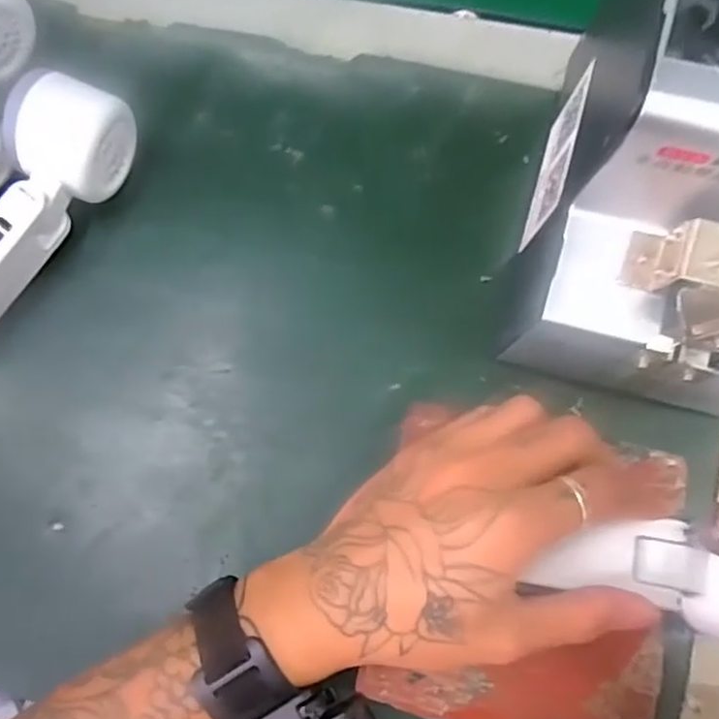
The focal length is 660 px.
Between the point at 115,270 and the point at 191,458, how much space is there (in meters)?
0.123

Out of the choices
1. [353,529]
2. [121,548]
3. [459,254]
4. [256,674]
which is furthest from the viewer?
[459,254]

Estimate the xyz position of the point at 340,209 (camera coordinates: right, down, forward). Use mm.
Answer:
(-13, -86, 400)

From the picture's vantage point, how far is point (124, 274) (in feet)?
1.263

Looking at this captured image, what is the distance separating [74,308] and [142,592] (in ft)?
0.557

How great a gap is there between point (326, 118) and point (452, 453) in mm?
226

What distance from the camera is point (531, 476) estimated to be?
272 millimetres

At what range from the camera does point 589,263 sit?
0.312 metres

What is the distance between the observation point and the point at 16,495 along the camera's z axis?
0.344 m

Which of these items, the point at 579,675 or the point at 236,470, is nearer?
the point at 579,675

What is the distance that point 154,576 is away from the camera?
339mm

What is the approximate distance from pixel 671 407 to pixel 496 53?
8.86 inches

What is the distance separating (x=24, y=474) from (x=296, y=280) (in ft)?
0.629

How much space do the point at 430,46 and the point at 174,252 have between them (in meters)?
0.195

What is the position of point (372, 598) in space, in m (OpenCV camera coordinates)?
(0.005, 0.097, 0.264)

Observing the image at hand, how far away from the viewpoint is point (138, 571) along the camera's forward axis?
13.39 inches

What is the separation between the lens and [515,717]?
11.87 inches

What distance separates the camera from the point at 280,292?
1.277 feet

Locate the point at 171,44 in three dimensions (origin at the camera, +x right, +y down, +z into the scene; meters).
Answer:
(-0.117, -0.191, 0.411)

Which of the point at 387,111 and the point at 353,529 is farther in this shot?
the point at 387,111

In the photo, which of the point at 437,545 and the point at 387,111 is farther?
the point at 387,111

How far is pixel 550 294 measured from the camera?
308 mm

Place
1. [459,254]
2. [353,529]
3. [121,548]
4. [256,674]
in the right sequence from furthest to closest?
[459,254], [121,548], [353,529], [256,674]
